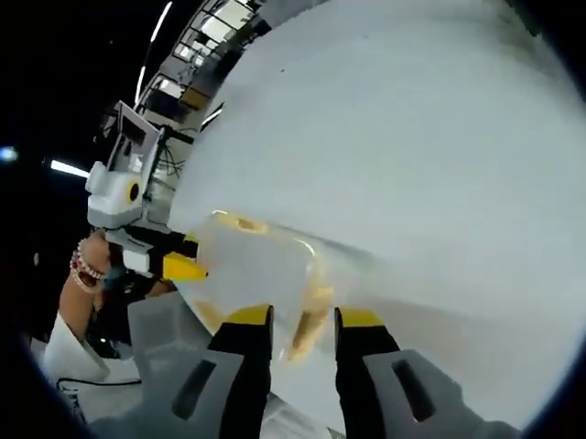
Please report the distance between the lens and the point at (218, 250).
About 32.5 centimeters from the camera.

Between the point at (276, 198) and the point at (221, 185), how much farther out is the latter?
I'd say 11.4 centimeters.

Which one is deeper in the image, the point at (253, 324) or the point at (275, 332)?
The point at (275, 332), by depth.

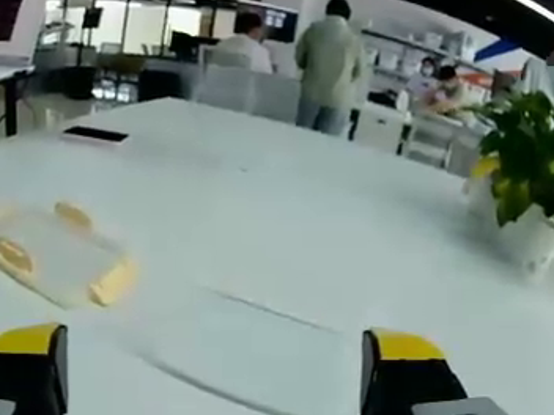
Please report the distance between the lens and the point at (224, 195).
About 52.9 centimeters from the camera.

Between the point at (54, 30) and the point at (411, 52), how much farther out is the latter?
I'd say 131.2 centimeters.

Which one is deeper in the image, the point at (460, 205) or the point at (387, 123)?
The point at (387, 123), by depth.

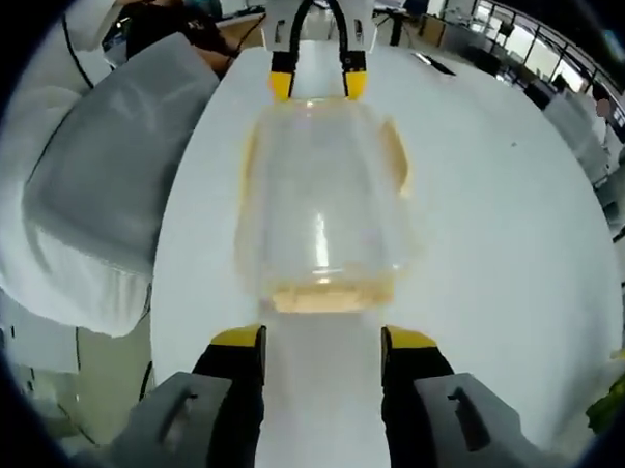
Please report the distance between the lens and the point at (210, 105).
About 31.3 centimeters from the camera.

Between the point at (289, 409) and the point at (494, 172), how much farther out is the latter?
I'd say 10.0 centimeters.

Which one is deeper in the image, the point at (485, 302) or the point at (208, 77)?
The point at (208, 77), by depth.

